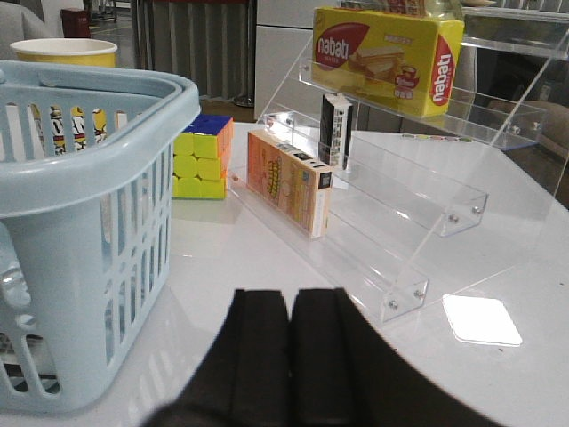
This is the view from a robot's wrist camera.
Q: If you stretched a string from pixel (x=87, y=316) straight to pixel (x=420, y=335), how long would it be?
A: 26.3 cm.
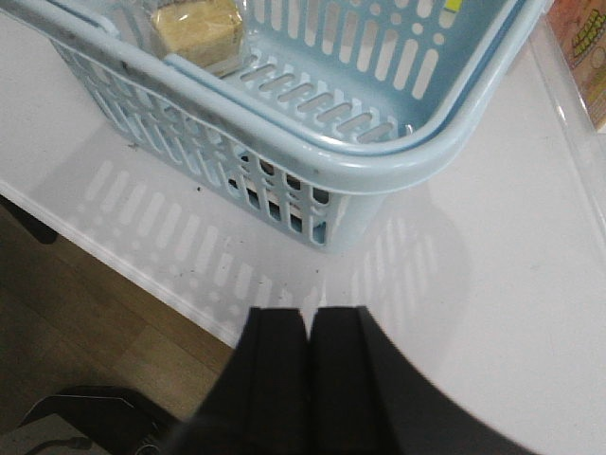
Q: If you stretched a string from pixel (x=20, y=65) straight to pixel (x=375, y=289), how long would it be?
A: 40.2 cm.
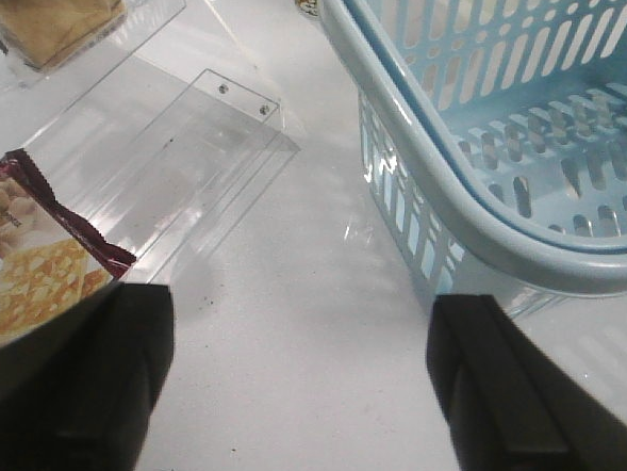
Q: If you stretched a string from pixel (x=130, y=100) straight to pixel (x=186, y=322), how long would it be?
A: 22.5 cm.
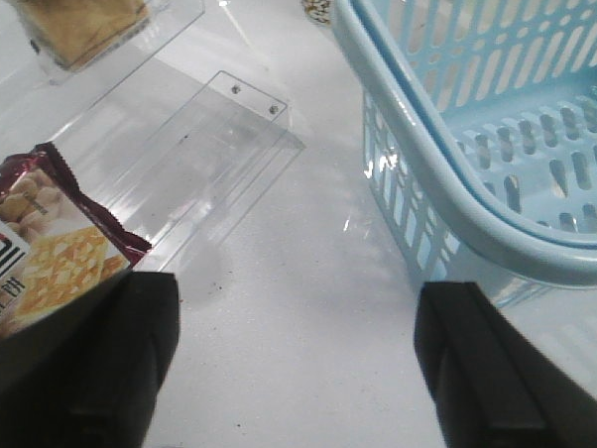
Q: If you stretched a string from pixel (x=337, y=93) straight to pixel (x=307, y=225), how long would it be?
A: 14.9 cm.
